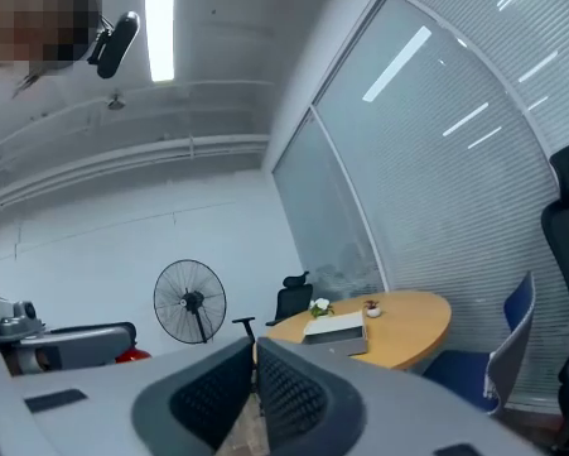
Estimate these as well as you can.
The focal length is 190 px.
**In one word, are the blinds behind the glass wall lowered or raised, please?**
Lowered

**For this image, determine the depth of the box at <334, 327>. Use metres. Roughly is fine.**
0.7m, roughly.

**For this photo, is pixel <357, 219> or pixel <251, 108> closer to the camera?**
Pixel <357, 219>, it seems.

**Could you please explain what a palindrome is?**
A palindrome is a word or phrase that reads the same forwards and backwards.

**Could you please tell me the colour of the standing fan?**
Black

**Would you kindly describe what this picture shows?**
A tilted view past a gripper shows an office-like room with a round wooden table, chairs, a large fan and a glass wall with blinds.

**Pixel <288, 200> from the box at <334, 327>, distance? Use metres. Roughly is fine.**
Close to 1.7m.

